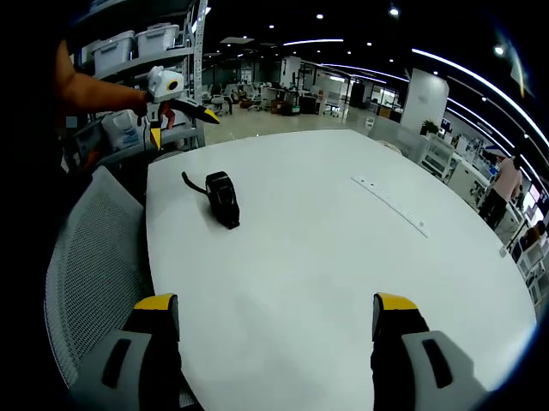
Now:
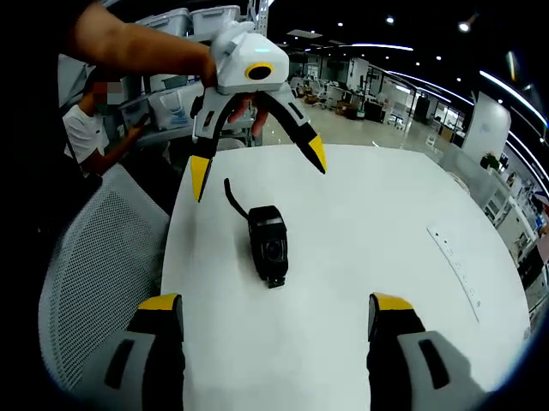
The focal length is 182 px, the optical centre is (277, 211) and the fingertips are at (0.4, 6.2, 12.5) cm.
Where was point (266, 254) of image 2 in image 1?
[222, 199]
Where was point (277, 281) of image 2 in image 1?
[234, 223]
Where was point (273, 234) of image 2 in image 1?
[224, 184]
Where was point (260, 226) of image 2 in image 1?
[214, 181]
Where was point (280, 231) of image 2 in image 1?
[228, 182]
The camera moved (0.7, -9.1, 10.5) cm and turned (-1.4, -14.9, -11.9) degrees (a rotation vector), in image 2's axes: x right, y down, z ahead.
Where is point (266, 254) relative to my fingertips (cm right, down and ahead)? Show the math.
Same point in image 1: (222, 199)
Lens distortion: small
With the camera's turn undone = (222, 199) rotated by (1.4, 14.9, 11.9) degrees = (274, 189)
Parallax in y = 189 - 254 = -65 px
Pixels from centre = 189 - 211 = -22 px
Depth = (focal length × move down - pixels from centre × move ahead) / parallax = (182 × (-9.1) - (-22) × 10.5) / (-65) = (-1656.2 - (-231)) / (-65) = -1425.2 / (-65) = 21.9 cm
Right of the camera = (x - centre x) × depth / focal length = (266 - 277) × 21.9 / 182 = -1.3 cm
Down from the camera = (y - centre y) × depth / focal length = (254 - 211) × 21.9 / 182 = 5.2 cm
From the fingertips = (right, down, depth) - fingertips = (-1.3, 5.2, 21.9) - (0.4, 6.2, 12.5) = (-1.7, -1.0, 9.4) cm
Would the fingertips close on that exact spot? no
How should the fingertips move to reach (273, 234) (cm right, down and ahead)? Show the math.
Same point in image 1: (224, 184)
Lens distortion: small
With the camera's turn undone = (224, 184) rotated by (1.4, 14.9, 11.9) degrees = (279, 175)
Parallax in y = 175 - 234 = -59 px
Pixels from centre = 175 - 211 = -36 px
Depth = (focal length × move down - pixels from centre × move ahead) / parallax = (182 × (-9.1) - (-36) × 10.5) / (-59) = (-1656.2 - (-378)) / (-59) = -1278.2 / (-59) = 21.7 cm
Right of the camera = (x - centre x) × depth / focal length = (273 - 277) × 21.7 / 182 = -0.5 cm
Down from the camera = (y - centre y) × depth / focal length = (234 - 211) × 21.7 / 182 = 2.7 cm
From the fingertips = (right, down, depth) - fingertips = (-0.5, 2.7, 21.7) - (0.4, 6.2, 12.5) = (-0.9, -3.5, 9.2) cm
Would the fingertips close on that exact spot? no
